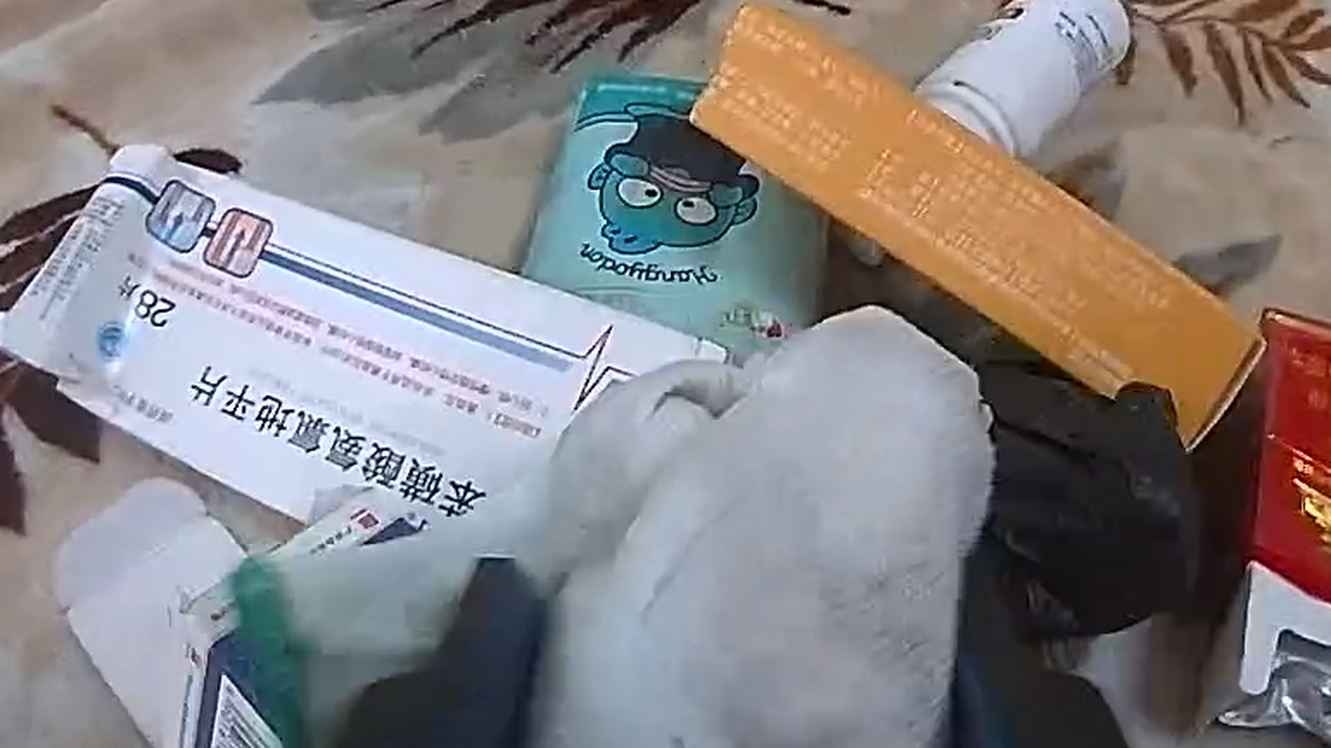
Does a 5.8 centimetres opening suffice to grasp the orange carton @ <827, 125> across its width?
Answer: Yes
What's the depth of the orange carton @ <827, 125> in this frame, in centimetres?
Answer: 16.9
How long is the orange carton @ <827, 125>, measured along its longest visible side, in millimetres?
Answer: 101
